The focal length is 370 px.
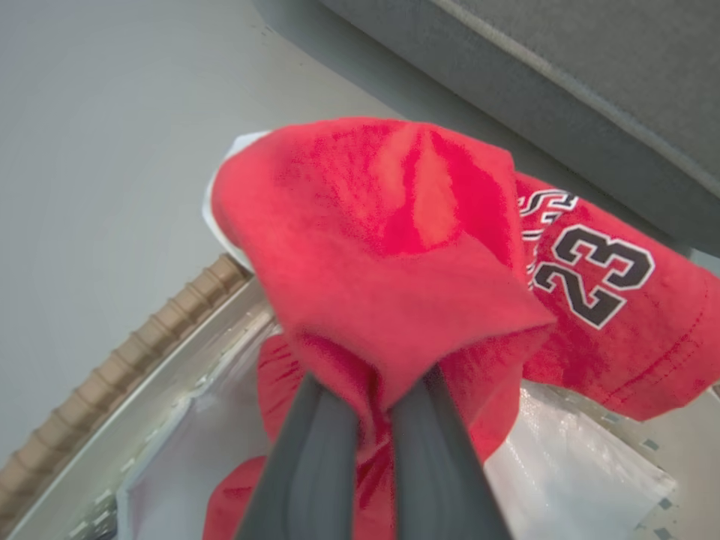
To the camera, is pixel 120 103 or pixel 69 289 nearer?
pixel 69 289

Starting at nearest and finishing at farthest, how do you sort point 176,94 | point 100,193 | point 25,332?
point 25,332
point 100,193
point 176,94

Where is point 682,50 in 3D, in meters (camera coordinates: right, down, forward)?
(0.166, -0.113, 0.178)

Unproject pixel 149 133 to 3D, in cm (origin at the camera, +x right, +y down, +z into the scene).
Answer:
(-15.4, -10.0, 26.7)

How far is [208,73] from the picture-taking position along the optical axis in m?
0.298

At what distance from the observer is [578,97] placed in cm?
22.1

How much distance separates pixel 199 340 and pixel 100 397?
1.20 inches

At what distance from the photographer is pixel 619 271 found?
0.119 m

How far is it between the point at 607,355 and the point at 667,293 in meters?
0.029

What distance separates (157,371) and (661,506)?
0.215m

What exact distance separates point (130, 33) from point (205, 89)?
85 mm

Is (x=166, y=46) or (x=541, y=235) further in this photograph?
(x=166, y=46)

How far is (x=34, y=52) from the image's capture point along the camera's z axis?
0.269m

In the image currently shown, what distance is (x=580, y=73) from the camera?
212 millimetres

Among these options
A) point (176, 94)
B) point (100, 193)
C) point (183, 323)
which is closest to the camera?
point (183, 323)

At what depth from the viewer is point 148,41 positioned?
29.7cm

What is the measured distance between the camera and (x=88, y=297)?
219 millimetres

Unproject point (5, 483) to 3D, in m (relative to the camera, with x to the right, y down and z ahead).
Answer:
(-0.089, 0.054, 0.089)

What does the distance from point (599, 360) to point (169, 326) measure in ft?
0.476

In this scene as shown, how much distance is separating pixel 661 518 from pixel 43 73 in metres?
0.465

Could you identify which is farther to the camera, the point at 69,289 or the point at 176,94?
the point at 176,94

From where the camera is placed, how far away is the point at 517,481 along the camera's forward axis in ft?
0.597

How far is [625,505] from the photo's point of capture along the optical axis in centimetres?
16.6
